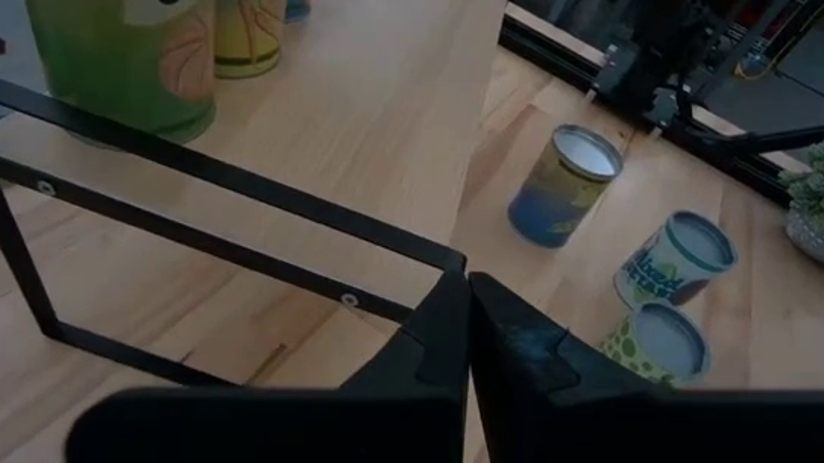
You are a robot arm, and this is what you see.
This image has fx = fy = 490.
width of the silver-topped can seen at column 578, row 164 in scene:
6.0 centimetres
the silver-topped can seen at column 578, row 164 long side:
11.5 centimetres
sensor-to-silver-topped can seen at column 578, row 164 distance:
41.1 centimetres
